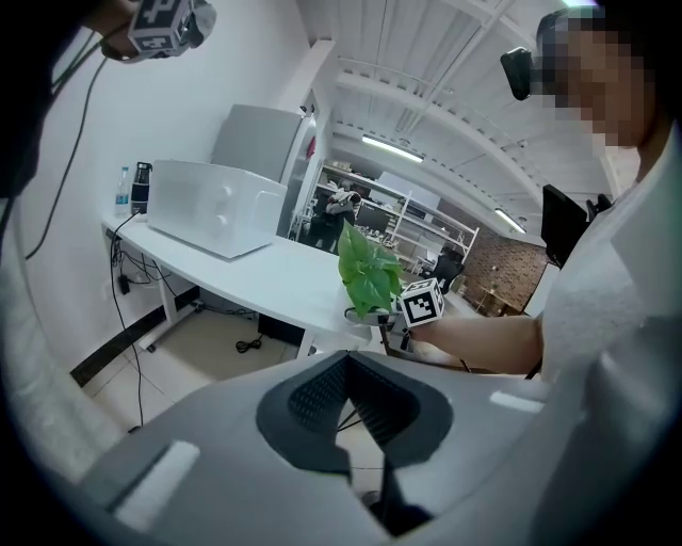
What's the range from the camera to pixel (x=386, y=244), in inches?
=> 107.9
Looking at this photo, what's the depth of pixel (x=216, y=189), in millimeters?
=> 325
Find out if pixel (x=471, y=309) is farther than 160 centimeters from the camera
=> yes
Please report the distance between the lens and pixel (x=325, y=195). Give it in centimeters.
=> 319.2
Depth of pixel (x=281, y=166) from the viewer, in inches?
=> 32.0
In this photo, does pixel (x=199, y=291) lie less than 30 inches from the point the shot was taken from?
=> no
